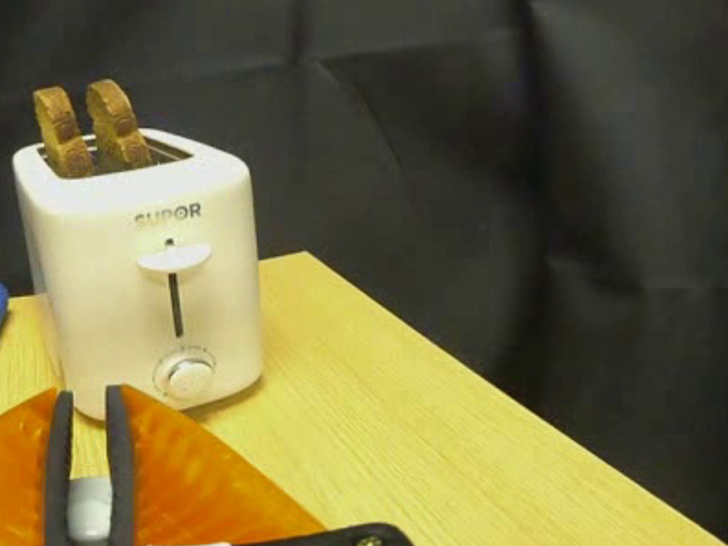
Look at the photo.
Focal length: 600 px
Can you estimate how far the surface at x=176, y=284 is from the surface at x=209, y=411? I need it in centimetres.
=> 10.5
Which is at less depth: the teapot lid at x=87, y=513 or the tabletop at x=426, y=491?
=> teapot lid
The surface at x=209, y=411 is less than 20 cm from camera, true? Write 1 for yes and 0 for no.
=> 0
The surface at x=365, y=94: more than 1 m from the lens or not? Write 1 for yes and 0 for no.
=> 0
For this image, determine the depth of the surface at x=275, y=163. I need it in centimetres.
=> 56.1
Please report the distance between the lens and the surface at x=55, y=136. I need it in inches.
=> 12.0
